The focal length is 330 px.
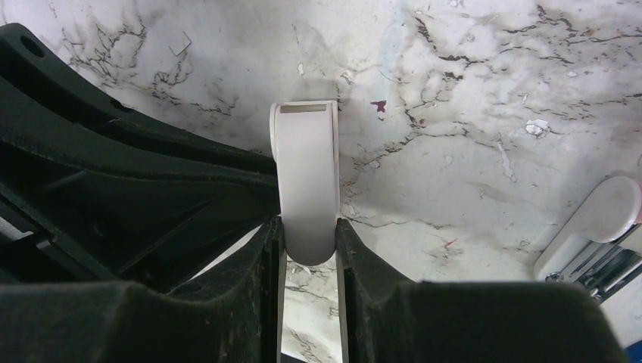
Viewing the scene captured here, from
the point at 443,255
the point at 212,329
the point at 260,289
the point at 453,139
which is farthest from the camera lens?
the point at 443,255

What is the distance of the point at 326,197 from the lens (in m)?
0.129

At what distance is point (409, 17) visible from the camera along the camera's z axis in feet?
0.403

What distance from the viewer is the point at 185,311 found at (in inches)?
1.71

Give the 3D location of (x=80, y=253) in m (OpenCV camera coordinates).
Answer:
(-0.074, 0.022, 0.099)

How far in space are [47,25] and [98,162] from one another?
0.135 metres

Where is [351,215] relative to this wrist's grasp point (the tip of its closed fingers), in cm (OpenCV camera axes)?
(2.0, -0.2, 2.5)

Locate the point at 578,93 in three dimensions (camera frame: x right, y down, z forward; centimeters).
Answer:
(9.3, -3.3, 11.8)

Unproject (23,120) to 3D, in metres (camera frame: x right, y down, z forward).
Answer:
(-0.082, -0.017, 0.089)

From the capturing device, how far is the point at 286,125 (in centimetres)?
12.4

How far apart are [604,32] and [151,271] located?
0.608 ft

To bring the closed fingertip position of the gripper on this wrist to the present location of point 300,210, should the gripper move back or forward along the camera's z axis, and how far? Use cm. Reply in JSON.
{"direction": "back", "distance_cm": 1.8}

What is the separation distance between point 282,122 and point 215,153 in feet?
0.130

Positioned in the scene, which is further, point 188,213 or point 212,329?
point 188,213

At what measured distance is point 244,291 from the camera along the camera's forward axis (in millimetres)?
70

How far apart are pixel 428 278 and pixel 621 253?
0.084 meters

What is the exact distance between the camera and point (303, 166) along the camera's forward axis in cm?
12.6

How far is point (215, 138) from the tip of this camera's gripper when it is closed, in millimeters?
74

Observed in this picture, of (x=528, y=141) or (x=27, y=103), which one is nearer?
(x=27, y=103)

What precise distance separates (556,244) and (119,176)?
175 mm

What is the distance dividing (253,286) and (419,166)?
10.0 centimetres

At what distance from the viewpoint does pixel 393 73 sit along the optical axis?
134mm

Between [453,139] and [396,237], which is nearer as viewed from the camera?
[453,139]

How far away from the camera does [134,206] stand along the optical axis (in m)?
0.120

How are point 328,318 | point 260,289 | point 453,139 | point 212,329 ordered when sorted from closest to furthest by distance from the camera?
point 212,329 → point 260,289 → point 453,139 → point 328,318

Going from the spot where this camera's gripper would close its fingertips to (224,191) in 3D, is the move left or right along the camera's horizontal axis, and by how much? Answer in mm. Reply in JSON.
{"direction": "left", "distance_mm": 35}

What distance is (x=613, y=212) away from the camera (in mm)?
116
